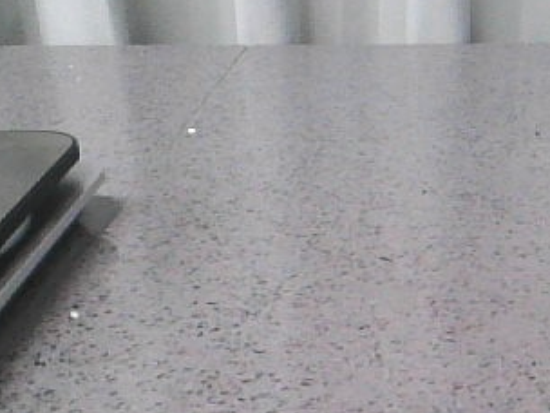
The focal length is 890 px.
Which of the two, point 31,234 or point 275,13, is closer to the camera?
point 31,234

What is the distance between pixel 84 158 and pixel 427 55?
279mm

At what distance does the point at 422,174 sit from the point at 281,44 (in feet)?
0.960

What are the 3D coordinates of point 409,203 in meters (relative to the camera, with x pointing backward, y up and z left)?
(-0.403, 0.001, -0.061)

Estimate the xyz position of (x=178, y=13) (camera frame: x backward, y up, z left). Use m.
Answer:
(-0.725, 0.151, 0.075)

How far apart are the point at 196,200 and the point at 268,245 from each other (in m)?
0.064

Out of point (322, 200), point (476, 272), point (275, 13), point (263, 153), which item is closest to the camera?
point (476, 272)

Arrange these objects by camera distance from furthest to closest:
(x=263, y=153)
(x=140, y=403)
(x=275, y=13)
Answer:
(x=275, y=13), (x=263, y=153), (x=140, y=403)

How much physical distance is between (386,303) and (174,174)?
0.169m

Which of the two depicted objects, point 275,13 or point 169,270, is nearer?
point 169,270

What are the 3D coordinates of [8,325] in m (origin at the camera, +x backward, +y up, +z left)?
(-0.328, -0.042, 0.093)

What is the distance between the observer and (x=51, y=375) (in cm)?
29.6

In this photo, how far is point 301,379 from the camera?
0.281 meters

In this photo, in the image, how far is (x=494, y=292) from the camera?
1.058 feet

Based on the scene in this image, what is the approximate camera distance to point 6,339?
319 millimetres

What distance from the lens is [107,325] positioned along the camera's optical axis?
0.323 meters

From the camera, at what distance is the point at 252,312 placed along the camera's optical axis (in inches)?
12.71

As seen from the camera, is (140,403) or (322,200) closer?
(140,403)

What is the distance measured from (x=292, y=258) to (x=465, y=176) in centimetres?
11.6

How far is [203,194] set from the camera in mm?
429

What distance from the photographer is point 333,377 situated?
28.0cm

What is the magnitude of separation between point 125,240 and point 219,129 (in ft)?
0.473

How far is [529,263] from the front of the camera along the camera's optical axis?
1.120 feet
